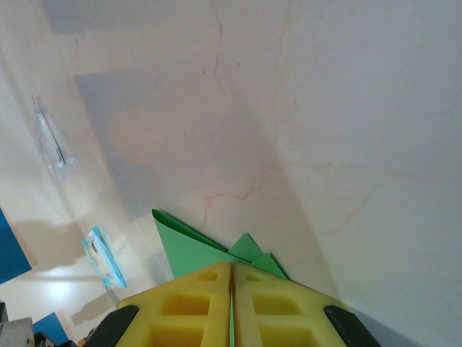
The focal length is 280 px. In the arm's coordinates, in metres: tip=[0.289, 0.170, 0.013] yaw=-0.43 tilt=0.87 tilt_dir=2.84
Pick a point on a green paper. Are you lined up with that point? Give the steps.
Green paper: pixel (246, 249)
Going straight down, the gripper lands at: (242, 268)
Gap right in the picture ≈ 0.002 m
Gap up in the picture ≈ 0.011 m
Picture right, in the arm's axes = (cos(yaw), sin(yaw)) = (cos(-0.43), sin(-0.43)) = (0.909, -0.417)
Picture up, in the arm's axes = (-sin(yaw), cos(yaw)) = (0.417, 0.909)
Move = gap right · picture right + gap up · picture up = 0.002 · (0.909, -0.417) + 0.011 · (0.417, 0.909) = (0.006, 0.009) m
Target = tip + move = (0.289, 0.170) + (0.006, 0.009) = (0.295, 0.179) m
Distance to move = √(0.006² + 0.009²) = 0.011 m
Lined up (within 0.02 m)? 0.011 < 0.02, so yes
